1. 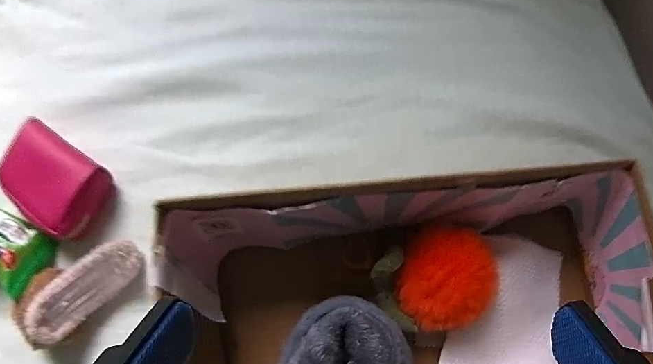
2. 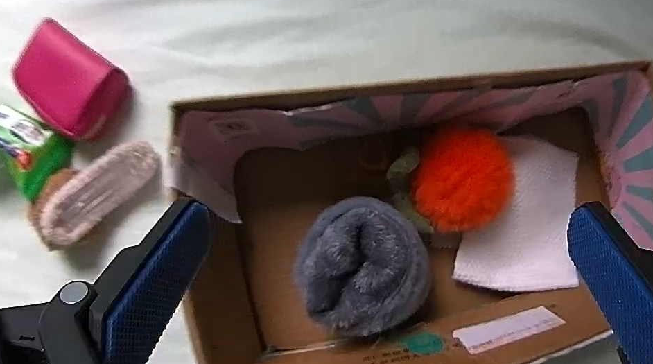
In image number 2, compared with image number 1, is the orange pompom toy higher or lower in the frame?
Higher
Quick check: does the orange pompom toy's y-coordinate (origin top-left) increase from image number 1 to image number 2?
No
